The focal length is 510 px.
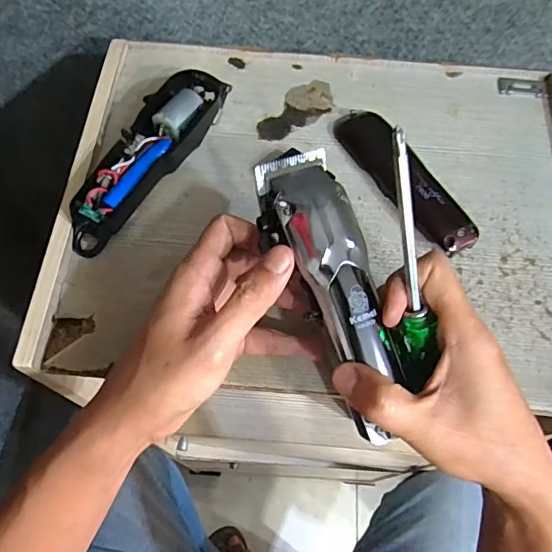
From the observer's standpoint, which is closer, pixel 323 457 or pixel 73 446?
pixel 73 446

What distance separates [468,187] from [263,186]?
0.189 meters

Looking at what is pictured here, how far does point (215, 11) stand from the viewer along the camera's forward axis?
46.3cm

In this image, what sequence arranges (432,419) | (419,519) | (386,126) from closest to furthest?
(432,419), (386,126), (419,519)

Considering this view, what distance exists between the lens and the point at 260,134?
0.420 metres

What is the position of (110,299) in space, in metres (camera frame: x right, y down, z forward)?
(-0.118, 0.017, 0.361)

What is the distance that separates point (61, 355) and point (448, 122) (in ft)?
1.165

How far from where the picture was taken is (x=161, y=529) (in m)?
0.603

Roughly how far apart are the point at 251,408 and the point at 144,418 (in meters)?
0.338

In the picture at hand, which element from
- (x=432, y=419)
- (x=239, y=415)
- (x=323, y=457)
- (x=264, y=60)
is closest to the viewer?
(x=432, y=419)

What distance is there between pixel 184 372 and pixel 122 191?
0.163m

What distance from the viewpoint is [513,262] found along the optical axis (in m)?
0.374

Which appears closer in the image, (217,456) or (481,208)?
(481,208)

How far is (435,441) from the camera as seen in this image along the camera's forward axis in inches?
10.24

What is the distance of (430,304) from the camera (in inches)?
10.90

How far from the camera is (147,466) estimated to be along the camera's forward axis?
2.139 ft

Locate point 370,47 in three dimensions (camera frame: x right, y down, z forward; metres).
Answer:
(0.091, -0.221, 0.487)

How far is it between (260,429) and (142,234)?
0.302 meters

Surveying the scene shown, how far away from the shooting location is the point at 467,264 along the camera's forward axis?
14.73 inches

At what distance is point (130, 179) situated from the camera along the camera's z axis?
368 millimetres

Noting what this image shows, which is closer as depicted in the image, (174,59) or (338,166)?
(338,166)

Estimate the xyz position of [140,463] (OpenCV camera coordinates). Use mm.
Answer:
(-174, 241, 648)

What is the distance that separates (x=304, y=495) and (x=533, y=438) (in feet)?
3.173
